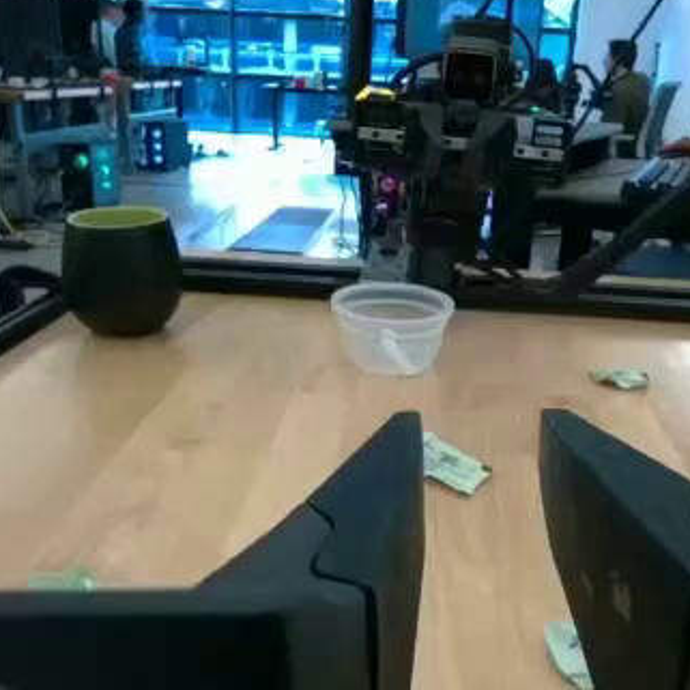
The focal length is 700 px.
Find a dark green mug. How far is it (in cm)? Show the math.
Position in the image: (121, 267)
Endpoints: (122, 207), (122, 336)
Apparent span = 336 - 207 = 129 px
True span ≈ 11.9 cm
Depth = focal length × true span / apparent span = 700 × 11.9 / 129 = 64.6 cm
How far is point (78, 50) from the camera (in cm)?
466.6
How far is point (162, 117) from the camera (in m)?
4.977
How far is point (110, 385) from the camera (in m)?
0.532
